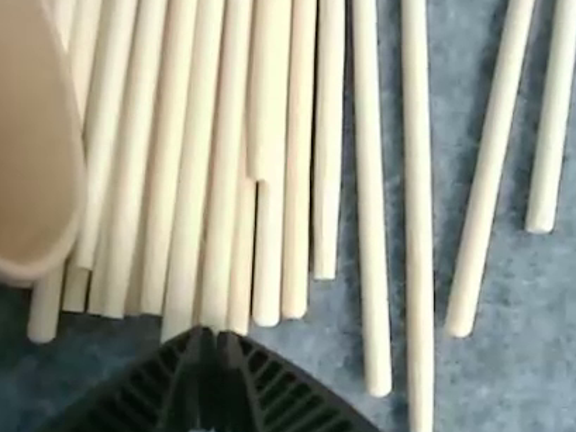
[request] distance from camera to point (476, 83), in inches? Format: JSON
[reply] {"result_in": 7.0}
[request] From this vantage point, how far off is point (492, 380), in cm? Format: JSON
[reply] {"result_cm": 15.7}
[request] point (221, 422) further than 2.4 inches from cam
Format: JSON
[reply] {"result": true}
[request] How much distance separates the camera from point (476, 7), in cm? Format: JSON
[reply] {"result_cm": 18.0}
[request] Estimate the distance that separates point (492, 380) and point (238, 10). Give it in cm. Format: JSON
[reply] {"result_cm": 11.2}
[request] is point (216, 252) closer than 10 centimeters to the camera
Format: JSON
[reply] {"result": false}
